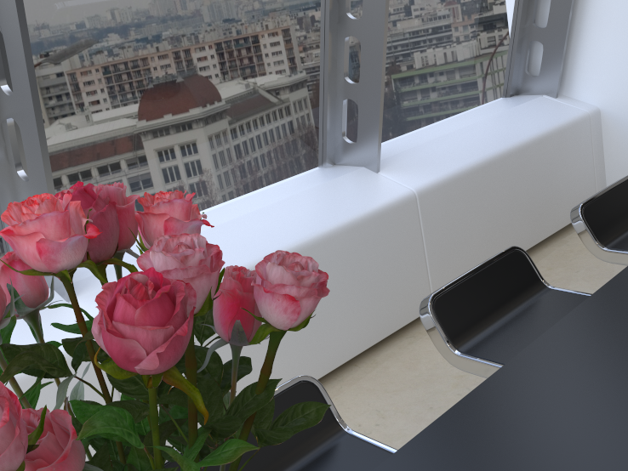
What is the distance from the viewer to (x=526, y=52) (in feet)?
14.7

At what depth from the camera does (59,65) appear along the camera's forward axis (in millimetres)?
2584

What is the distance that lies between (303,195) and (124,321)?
2859mm

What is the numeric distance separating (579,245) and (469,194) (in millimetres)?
872

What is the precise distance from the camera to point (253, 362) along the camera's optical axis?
288 cm

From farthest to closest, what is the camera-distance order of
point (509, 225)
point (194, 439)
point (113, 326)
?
point (509, 225), point (194, 439), point (113, 326)

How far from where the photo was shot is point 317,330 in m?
3.08

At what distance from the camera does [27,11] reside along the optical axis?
244 centimetres

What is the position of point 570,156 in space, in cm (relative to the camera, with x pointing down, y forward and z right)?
(-45, 419, 145)

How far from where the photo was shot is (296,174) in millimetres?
3598

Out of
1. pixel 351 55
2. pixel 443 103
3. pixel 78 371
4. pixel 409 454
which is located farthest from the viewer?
pixel 443 103

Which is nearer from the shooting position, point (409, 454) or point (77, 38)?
point (409, 454)

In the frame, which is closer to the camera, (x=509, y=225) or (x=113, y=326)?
(x=113, y=326)

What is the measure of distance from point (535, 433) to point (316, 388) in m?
0.47

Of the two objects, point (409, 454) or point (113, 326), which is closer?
point (113, 326)

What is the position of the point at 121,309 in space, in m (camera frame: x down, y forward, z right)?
(0.04, 0.46, -0.12)

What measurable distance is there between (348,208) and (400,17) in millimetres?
1105

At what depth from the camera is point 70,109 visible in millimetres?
2675

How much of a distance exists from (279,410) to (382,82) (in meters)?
2.15

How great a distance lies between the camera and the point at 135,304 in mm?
459

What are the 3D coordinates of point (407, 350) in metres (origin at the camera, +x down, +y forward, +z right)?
(0.50, 3.32, 0.41)

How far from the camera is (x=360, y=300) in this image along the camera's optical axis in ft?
10.6

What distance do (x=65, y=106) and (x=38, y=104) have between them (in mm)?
404
